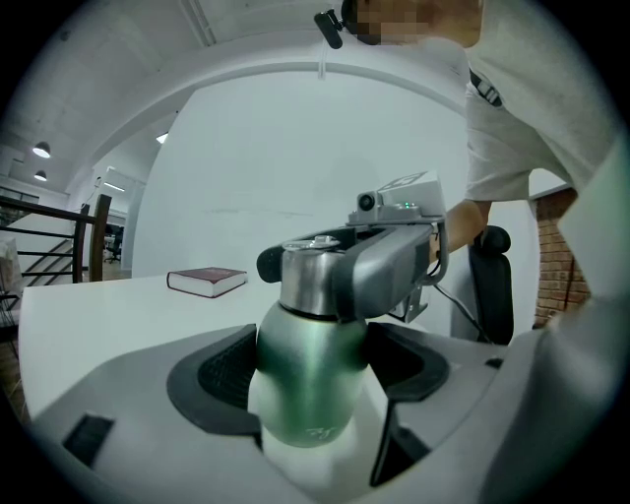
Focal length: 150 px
How far from the surface at [176, 224] is the lid seen at [306, 271]?
a: 0.47 m
b: 2.76 m
c: 0.85 m
d: 1.53 m
c

Which is nearer in depth, the lid seen at [306, 271] or the surface at [192, 238]?
a: the lid seen at [306, 271]
b: the surface at [192, 238]
a

Is it the surface at [430, 219] or the surface at [288, 388] that's closer to the camera?
a: the surface at [288, 388]
b: the surface at [430, 219]
a

How far off is the surface at [216, 253] from whoever took this picture?
a: 0.30 m
b: 0.16 m
c: 0.56 m
c

From where this photo was taken, how far away is the surface at [176, 224]?
a: 0.25 m
b: 0.85 m
c: 0.38 m
d: 0.57 m
d

